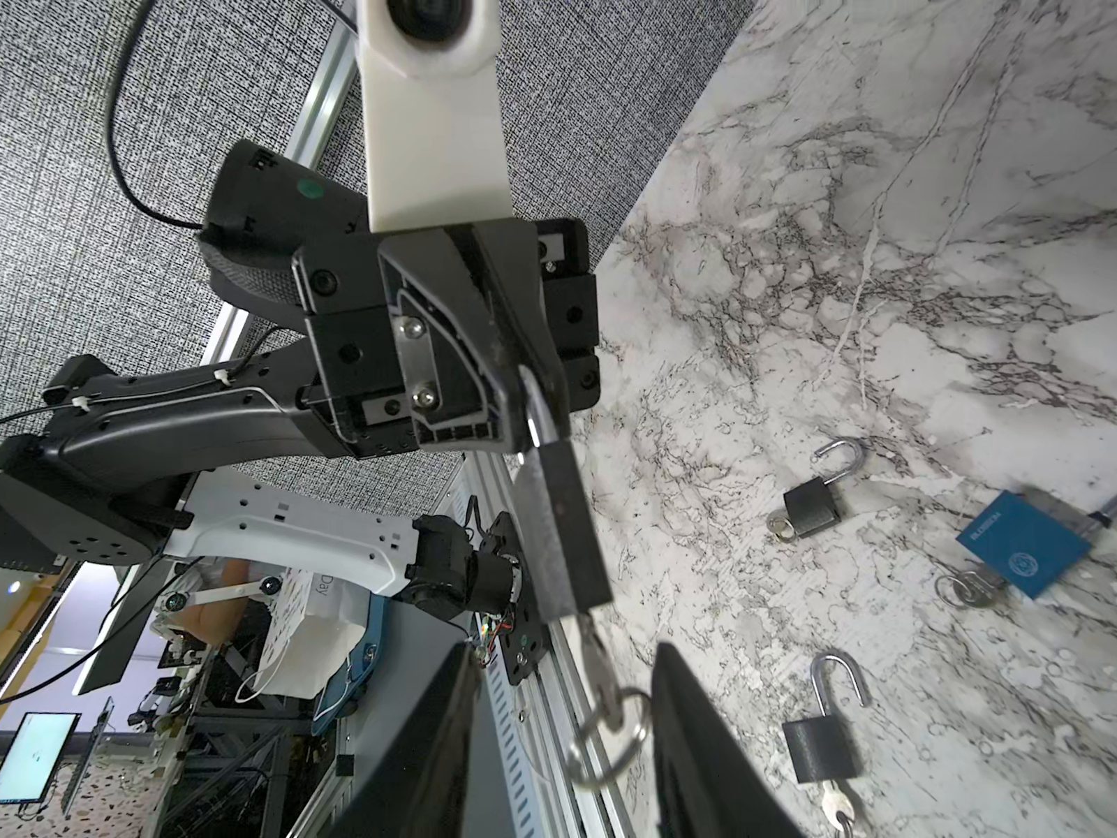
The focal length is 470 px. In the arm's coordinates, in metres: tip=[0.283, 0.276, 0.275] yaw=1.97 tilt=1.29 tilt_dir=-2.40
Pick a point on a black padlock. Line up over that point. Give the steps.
Black padlock: at (565, 528)
Going straight down, the gripper lands at: (962, 737)
Offset right in the picture ~ 0.021 m, ignoring height (the point only appears left of the landing spot because of the viewpoint)
Offset up in the picture ~ 0.016 m
Picture right, in the arm's axes = (cos(yaw), sin(yaw)) = (cos(1.97), sin(1.97)) = (-0.389, 0.921)
Picture up, in the arm's axes = (-sin(yaw), cos(yaw)) = (-0.921, -0.389)
Move = offset right * picture right + offset up * picture up = 0.021 * (-0.389, 0.921) + 0.016 * (-0.921, -0.389) = (-0.023, 0.013) m
Goal = tip + move = (0.283, 0.276) + (-0.023, 0.013) = (0.260, 0.289) m
Length of the move = sqrt((-0.023)**2 + 0.013**2) = 0.026 m
Lined up before moving (within 0.02 m)? 0.026 >= 0.02, so no
